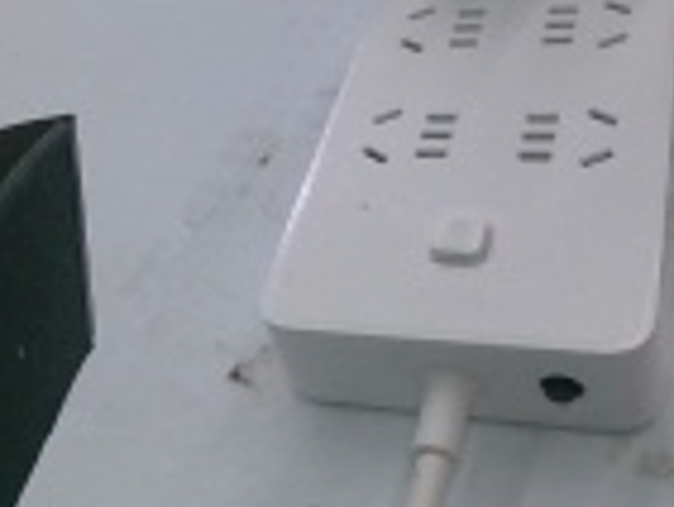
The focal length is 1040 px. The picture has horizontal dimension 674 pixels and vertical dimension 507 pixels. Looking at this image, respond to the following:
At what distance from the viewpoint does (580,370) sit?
21.1 centimetres

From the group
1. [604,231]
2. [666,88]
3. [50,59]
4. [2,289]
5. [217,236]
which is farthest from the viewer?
[50,59]

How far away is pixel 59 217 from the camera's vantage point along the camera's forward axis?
0.105 meters

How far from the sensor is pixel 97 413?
0.265 m

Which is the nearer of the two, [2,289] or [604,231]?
[2,289]

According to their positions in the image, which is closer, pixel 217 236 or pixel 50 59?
pixel 217 236

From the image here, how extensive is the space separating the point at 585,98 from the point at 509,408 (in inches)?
3.12

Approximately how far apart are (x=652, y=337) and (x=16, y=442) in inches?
5.73

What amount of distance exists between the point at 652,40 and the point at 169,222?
144 mm

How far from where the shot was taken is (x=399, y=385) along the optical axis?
233mm

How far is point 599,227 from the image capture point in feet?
0.739

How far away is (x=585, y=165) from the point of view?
0.238 metres

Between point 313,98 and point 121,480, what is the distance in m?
0.133

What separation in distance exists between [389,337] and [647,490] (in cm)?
6.1

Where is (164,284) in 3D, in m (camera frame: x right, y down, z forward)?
(-0.047, 0.008, 0.289)

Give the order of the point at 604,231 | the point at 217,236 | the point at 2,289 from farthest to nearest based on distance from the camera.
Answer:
the point at 217,236, the point at 604,231, the point at 2,289

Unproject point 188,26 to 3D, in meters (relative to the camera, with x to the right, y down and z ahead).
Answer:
(-0.053, -0.082, 0.368)

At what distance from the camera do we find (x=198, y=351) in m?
0.270

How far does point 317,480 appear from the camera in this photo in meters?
0.237

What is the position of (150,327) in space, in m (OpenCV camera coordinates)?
(-0.050, 0.019, 0.280)

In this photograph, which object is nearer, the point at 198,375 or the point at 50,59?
the point at 198,375

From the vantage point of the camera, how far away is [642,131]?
240 millimetres

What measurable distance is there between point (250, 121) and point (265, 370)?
95mm
